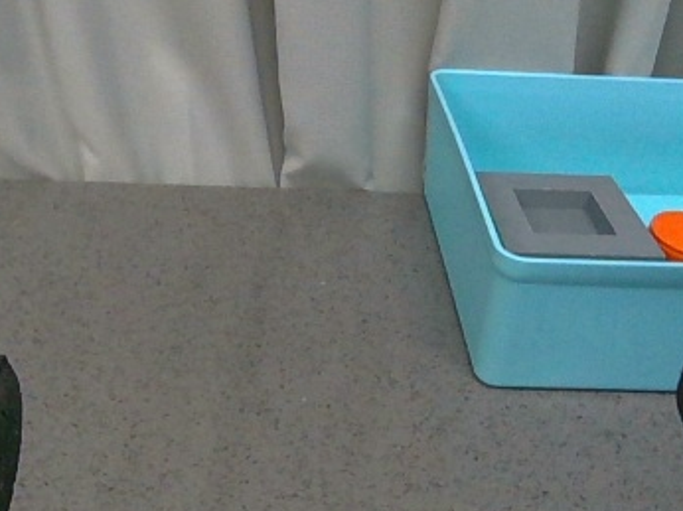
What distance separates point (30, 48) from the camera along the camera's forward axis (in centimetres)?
58.3

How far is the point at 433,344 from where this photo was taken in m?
0.507

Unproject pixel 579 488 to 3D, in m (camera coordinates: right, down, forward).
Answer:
(0.122, 0.120, 0.423)

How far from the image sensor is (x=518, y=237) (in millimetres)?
462

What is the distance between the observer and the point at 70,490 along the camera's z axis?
390 mm

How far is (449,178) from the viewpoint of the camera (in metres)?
0.546

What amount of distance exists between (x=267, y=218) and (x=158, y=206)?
88 mm

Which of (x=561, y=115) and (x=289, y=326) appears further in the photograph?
(x=561, y=115)

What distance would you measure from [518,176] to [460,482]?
0.205 metres

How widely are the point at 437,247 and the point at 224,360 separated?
0.199 meters

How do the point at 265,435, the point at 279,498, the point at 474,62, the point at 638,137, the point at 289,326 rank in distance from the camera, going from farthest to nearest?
the point at 638,137
the point at 474,62
the point at 289,326
the point at 265,435
the point at 279,498

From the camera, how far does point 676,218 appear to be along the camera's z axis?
0.528 m

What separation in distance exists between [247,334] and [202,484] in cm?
11.9

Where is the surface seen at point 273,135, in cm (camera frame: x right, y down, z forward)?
(-5.5, -9.6, 62.6)

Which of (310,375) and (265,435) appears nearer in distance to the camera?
(265,435)

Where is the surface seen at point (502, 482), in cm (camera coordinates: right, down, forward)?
(8.2, 11.8, 42.2)

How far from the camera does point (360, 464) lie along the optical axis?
42.2 cm

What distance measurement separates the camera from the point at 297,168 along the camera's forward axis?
0.629m

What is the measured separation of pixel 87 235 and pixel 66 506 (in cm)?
24.4

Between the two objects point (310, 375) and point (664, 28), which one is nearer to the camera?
point (310, 375)

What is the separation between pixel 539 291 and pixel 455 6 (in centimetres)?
24.2

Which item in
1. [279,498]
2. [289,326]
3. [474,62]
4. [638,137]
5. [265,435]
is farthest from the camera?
[638,137]

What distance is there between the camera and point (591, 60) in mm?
630
